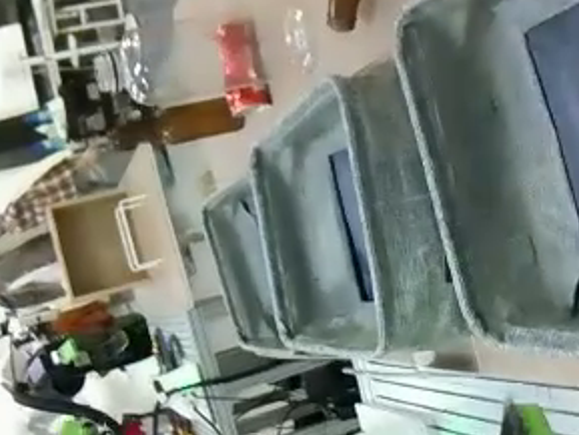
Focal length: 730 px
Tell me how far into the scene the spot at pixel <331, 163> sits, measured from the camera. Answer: 0.778 m, roughly.
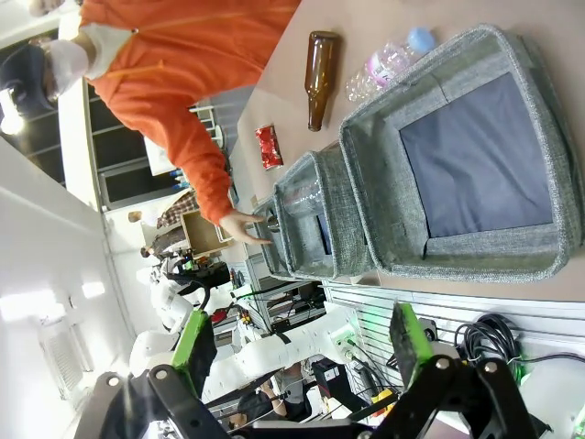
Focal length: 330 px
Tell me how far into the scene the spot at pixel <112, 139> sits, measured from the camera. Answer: 5.416 m, roughly.
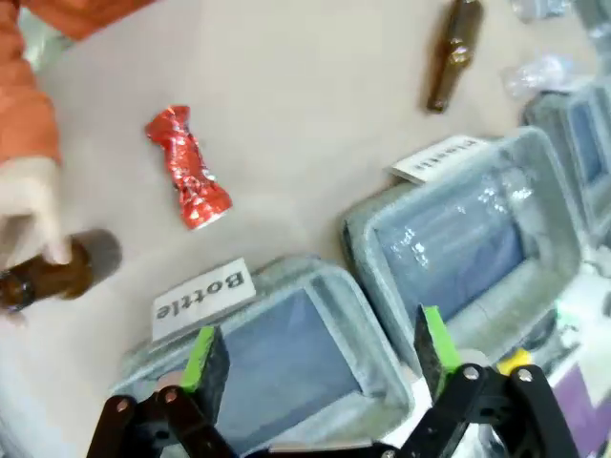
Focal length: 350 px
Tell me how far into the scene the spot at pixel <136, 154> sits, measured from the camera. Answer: 0.332 m, roughly.
